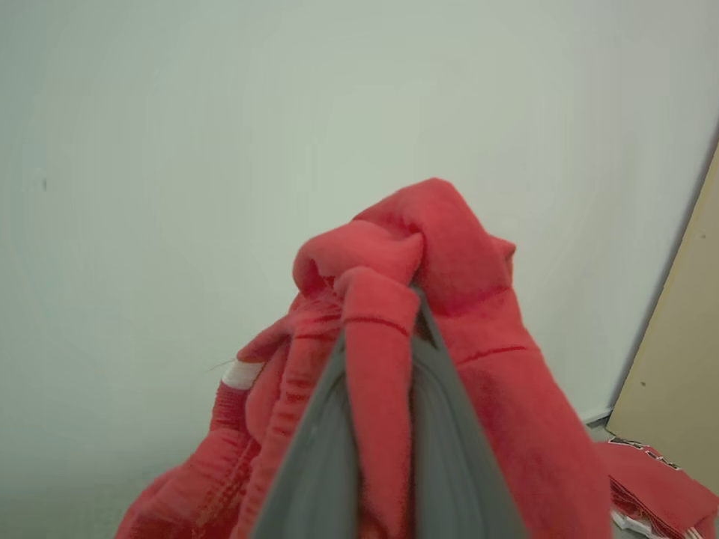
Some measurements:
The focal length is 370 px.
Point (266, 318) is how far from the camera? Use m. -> 0.475m
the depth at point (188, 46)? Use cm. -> 35.4cm
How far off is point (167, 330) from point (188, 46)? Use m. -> 0.296m
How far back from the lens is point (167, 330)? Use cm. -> 42.3cm
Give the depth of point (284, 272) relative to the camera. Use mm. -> 469mm
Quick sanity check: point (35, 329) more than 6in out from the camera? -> Yes
